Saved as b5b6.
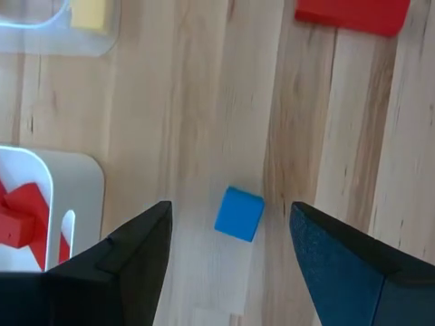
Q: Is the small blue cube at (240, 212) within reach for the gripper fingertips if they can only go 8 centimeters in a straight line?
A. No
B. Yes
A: A
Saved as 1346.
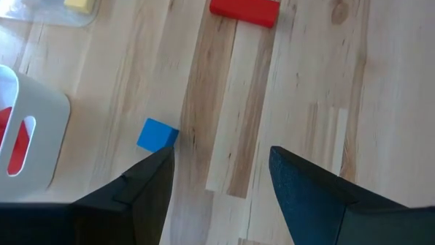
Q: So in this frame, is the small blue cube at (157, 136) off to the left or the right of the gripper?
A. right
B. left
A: B
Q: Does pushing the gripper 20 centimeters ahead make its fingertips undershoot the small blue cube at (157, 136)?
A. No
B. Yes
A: A
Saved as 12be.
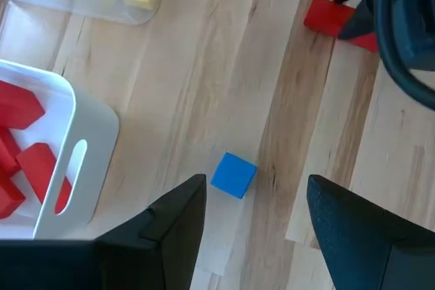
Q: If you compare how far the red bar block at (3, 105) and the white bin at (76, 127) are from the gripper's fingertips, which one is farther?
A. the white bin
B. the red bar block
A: B
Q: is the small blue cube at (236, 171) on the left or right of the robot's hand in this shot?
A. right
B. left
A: B
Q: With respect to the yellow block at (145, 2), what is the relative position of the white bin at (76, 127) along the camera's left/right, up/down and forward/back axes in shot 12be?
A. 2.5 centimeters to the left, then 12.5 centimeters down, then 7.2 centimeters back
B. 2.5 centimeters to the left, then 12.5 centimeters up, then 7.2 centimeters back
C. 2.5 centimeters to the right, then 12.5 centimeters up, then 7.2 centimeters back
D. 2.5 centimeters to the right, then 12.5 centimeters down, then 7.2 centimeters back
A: A
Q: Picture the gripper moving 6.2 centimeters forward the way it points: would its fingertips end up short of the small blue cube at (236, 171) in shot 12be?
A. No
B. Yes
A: B
